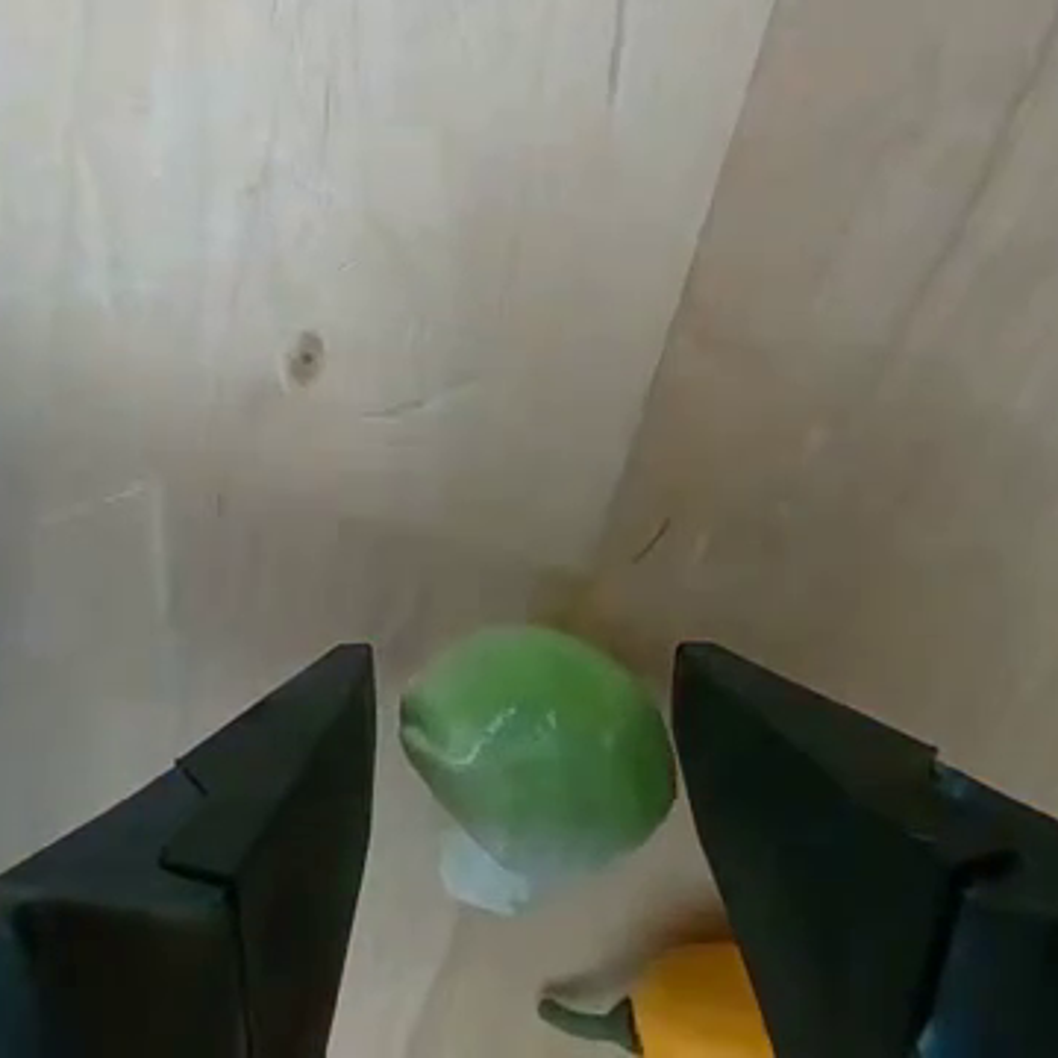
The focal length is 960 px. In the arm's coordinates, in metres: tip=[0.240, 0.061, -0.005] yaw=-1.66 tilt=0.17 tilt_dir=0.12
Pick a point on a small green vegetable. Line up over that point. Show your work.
Small green vegetable: at (539, 747)
Spot straight below the gripper: (527, 704)
Gap right in the image ≈ 0.001 m
Gap up in the image ≈ 0.002 m
Image right, in the arm's axes = (cos(yaw), sin(yaw)) = (cos(-1.66), sin(-1.66)) = (-0.089, -0.996)
Image up, in the arm's axes = (-sin(yaw), cos(yaw)) = (0.996, -0.089)
Move = gap right × image right + gap up × image up = 0.001 × (-0.089, -0.996) + 0.002 × (0.996, -0.089) = (0.002, -0.001) m
New position = tip + move = (0.240, 0.061) + (0.002, -0.001) = (0.242, 0.060) m
Distance to move = √(0.002² + (-0.001)²) = 0.002 m
Lined up already (within 0.02 m)? 0.002 < 0.02, so yes
